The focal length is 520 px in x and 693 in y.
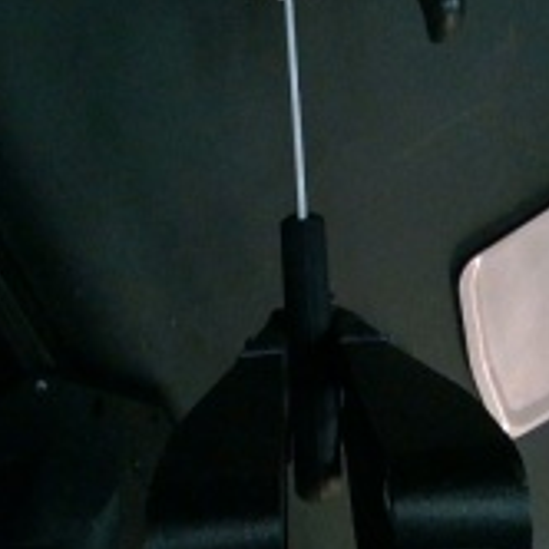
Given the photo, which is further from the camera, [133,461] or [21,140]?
[133,461]

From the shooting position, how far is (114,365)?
38.7 cm

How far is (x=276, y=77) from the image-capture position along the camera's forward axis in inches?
12.62

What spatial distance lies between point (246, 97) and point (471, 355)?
0.23 metres

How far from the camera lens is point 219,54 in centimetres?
31.4

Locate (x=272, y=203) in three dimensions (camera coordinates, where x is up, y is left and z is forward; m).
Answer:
(0.036, 0.001, 0.350)

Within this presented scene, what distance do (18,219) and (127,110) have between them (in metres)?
0.09

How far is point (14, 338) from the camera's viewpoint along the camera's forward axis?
371 mm

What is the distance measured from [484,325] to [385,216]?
110 mm

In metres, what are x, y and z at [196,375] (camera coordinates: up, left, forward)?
(-0.057, 0.058, 0.395)

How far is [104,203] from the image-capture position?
34.4cm

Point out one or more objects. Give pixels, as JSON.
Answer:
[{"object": "cleaver", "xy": [299, 117]}]

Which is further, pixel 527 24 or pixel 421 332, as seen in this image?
pixel 421 332

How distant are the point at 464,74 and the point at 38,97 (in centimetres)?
26.7

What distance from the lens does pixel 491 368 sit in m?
0.41

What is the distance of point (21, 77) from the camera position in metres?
0.31

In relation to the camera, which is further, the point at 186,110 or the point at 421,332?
the point at 421,332

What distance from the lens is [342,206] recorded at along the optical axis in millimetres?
354
